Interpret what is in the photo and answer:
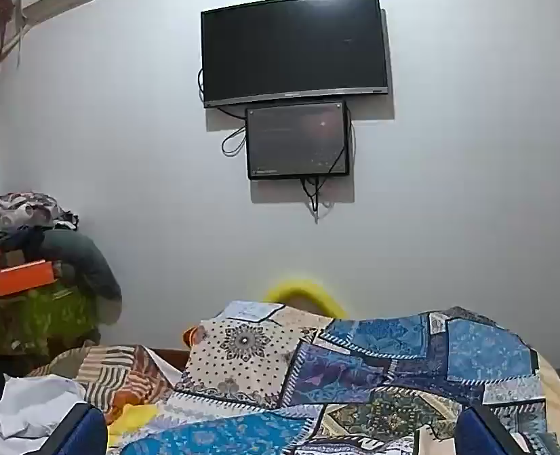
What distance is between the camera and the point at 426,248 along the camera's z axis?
159.3cm

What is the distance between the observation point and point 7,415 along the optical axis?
76.2cm

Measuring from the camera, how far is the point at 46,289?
1574mm

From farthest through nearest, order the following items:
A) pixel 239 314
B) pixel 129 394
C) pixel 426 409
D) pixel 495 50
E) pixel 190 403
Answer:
pixel 495 50, pixel 129 394, pixel 239 314, pixel 190 403, pixel 426 409

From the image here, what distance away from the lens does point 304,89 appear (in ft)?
5.12

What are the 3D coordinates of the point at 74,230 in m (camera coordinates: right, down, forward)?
(-0.958, -0.010, 1.805)

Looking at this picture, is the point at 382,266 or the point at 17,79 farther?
the point at 17,79

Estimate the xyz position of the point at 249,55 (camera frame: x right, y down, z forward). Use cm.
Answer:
(-11.8, -70.1, 159.5)

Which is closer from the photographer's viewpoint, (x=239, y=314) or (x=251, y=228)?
(x=239, y=314)

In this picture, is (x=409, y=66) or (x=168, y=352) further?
(x=409, y=66)

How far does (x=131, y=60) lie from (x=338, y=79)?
0.97m

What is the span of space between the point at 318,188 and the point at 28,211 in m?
1.29

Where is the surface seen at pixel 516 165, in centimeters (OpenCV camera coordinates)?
(93.3, -28.0, 147.3)

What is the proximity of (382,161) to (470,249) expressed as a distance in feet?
1.62

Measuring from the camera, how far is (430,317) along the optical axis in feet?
3.21

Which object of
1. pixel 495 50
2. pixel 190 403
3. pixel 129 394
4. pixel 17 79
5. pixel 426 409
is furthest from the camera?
pixel 17 79

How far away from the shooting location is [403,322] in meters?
1.01

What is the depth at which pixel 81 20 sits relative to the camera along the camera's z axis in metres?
1.83

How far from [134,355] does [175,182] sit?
2.752 feet

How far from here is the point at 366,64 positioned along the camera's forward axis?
1502 millimetres

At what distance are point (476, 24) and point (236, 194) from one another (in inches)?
49.10

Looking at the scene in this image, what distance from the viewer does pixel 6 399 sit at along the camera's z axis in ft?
2.73

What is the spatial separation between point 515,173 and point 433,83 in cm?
47.8
